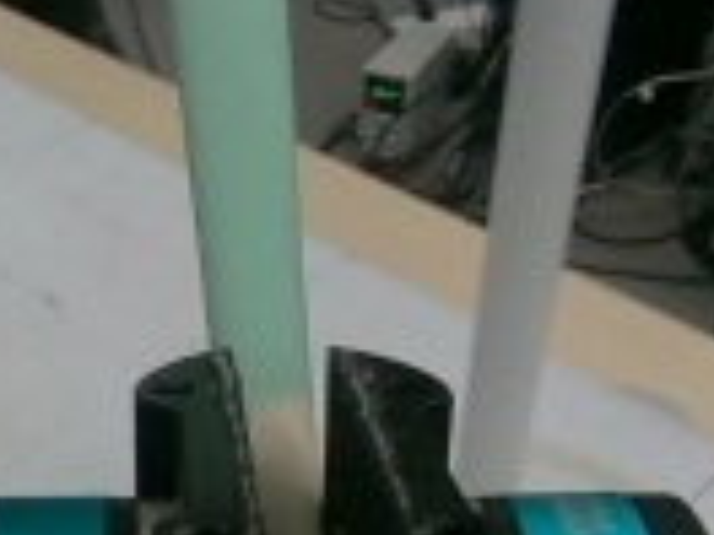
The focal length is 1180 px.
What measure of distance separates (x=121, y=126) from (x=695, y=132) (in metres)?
1.372

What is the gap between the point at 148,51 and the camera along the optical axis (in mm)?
2357

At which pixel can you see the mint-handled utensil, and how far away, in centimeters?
[224,89], 12.2 centimeters

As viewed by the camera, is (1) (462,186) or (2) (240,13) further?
(1) (462,186)

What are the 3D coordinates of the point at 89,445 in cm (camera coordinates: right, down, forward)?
(-10.9, 7.2, 46.5)

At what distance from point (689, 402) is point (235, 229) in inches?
17.42

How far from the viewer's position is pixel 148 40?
239.0 cm

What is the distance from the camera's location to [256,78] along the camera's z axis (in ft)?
0.403

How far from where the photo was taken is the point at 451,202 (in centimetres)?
184.9

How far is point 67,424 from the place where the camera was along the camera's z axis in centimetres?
47.4

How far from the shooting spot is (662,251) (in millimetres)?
1841

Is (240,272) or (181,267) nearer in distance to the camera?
(240,272)

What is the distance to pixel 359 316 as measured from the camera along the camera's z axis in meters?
0.546

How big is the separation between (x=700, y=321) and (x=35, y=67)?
1.154 m

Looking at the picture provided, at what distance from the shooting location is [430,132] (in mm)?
1997

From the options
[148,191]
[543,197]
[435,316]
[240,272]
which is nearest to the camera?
[240,272]

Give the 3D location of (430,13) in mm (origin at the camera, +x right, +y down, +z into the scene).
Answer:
(135, -513, 2538)

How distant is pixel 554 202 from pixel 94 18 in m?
1.515
